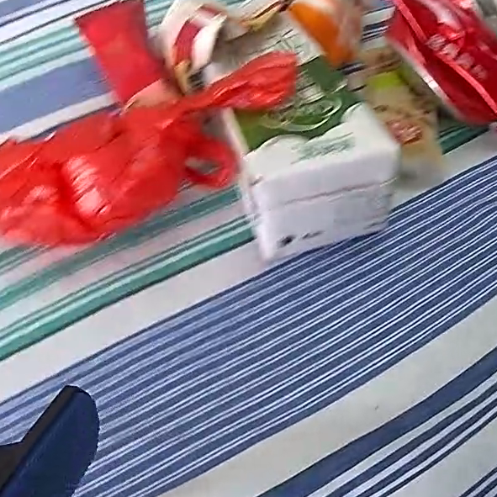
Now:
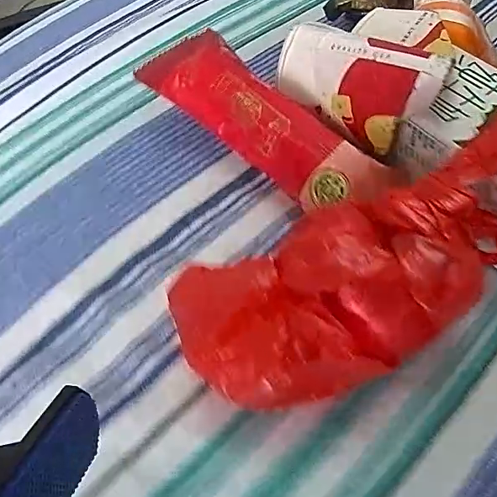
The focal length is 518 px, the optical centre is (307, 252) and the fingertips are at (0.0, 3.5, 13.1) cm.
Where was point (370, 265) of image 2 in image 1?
[94, 153]
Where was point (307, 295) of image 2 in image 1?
[48, 165]
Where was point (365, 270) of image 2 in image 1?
[87, 156]
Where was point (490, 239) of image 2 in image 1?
[203, 160]
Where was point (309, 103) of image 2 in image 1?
[162, 55]
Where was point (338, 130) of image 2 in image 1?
[167, 74]
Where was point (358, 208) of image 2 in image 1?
[121, 119]
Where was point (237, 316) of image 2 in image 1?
[11, 172]
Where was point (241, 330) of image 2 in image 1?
[8, 182]
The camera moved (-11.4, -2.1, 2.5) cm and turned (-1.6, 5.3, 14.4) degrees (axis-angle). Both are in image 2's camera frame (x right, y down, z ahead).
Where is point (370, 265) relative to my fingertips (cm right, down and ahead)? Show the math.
Same point in image 1: (94, 153)
Lens distortion: large, but it mostly cancels out here
Without the rotation = (94, 153) rotated by (1.6, -5.3, -14.4) degrees = (14, 198)
Disparity in x = 14 - 370 = -356 px
Pixels from centre = 14 - 307 = -293 px
Depth = (focal length × move right - pixels from centre × move ahead) / disparity = (518 × (-11.4) - (-293) × 2.5) / (-356) = (-5905.2 - (-732.5)) / (-356) = -5172.7 / (-356) = 14.5 cm
Right of the camera = (x - centre x) × depth / focal length = (370 - 307) × 14.5 / 518 = 1.8 cm
Down from the camera = (y - centre y) × depth / focal length = (265 - 252) × 14.5 / 518 = 0.4 cm
From the fingertips = (right, down, depth) - fingertips = (1.8, 0.4, 14.5) - (0.0, 3.5, 13.1) = (1.8, -3.1, 1.4) cm
Between the fingers? no
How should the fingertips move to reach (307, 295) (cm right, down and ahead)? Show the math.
Same point in image 1: (48, 165)
Lens distortion: too large to triangulate
Depth by eye ≈ 13.9 cm
Right of the camera = (x - centre x) × depth / focal length = (307 - 307) × 13.9 / 518 = 0.0 cm
Down from the camera = (y - centre y) × depth / focal length = (295 - 252) × 13.9 / 518 = 1.2 cm
From the fingertips = (right, down, depth) - fingertips = (0.0, 1.2, 13.9) - (0.0, 3.5, 13.1) = (0.0, -2.3, 0.8) cm
Between the fingers? no
